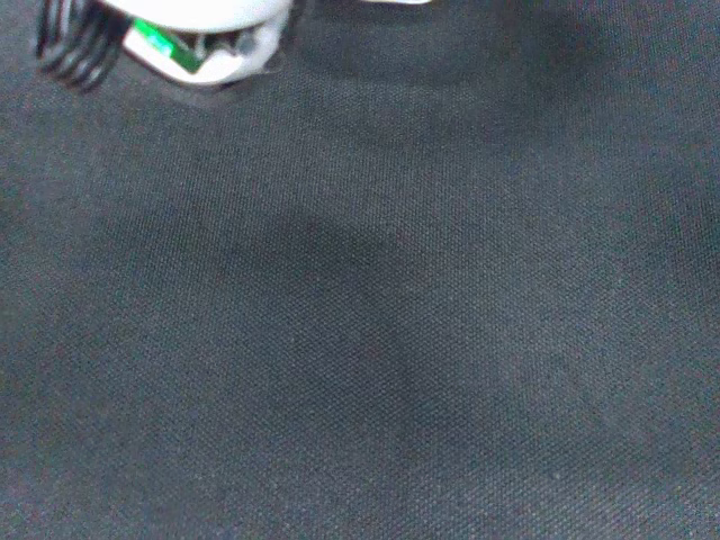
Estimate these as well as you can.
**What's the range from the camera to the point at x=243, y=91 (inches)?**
Its depth is about 6.2 in.

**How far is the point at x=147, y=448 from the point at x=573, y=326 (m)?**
Estimated: 0.083 m.

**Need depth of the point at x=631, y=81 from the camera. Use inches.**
Maybe 6.1 in.

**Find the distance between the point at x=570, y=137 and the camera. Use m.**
Estimated at 0.150 m.

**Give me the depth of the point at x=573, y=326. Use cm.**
Its depth is about 13.3 cm.

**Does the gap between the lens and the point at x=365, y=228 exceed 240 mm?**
No

